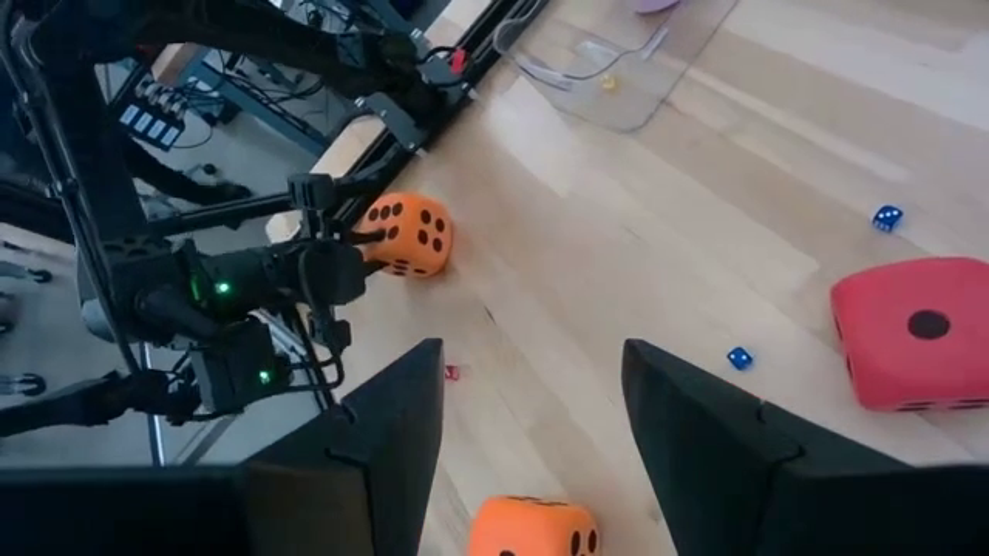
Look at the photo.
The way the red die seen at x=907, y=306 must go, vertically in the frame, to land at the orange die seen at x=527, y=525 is down.
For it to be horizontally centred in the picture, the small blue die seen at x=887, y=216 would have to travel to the left.
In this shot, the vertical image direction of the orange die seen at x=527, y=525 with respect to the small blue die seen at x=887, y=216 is down.
